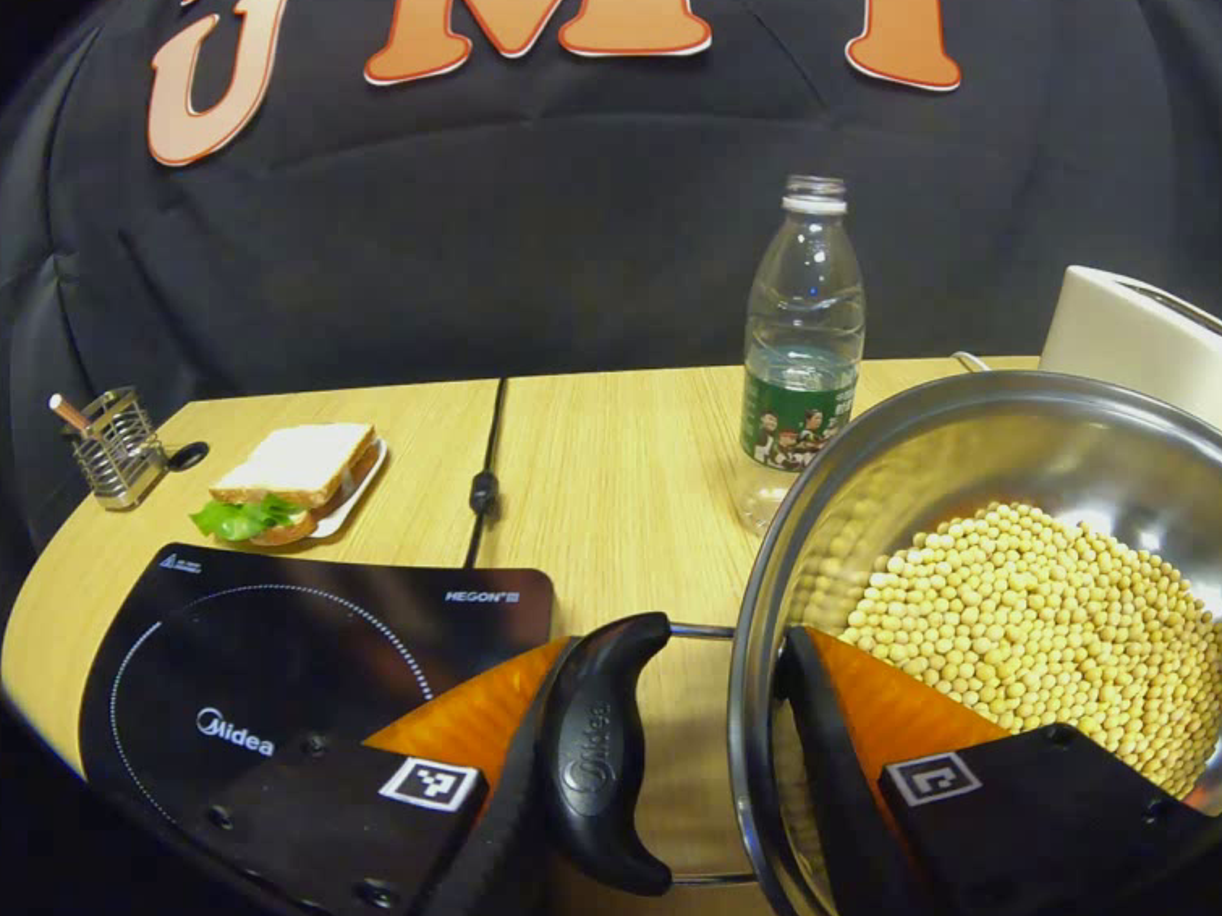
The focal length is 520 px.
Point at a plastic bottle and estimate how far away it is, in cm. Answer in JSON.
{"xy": [801, 356], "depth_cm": 24.5}
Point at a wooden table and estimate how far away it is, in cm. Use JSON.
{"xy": [611, 452], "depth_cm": 41.1}
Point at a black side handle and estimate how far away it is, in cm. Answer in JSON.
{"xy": [606, 753], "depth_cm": 8.0}
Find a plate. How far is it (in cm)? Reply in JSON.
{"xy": [340, 513], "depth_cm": 30.3}
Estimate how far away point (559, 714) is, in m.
0.089
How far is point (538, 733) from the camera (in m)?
0.081
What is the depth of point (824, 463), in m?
0.152
